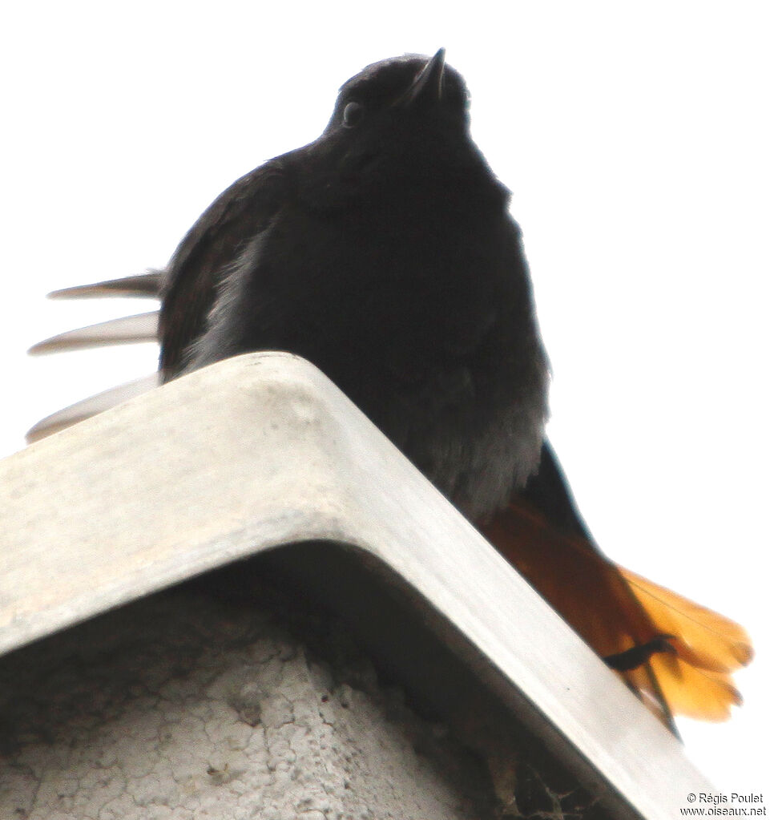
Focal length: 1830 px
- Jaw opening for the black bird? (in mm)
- 57 mm.
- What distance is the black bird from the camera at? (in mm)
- 261 mm.
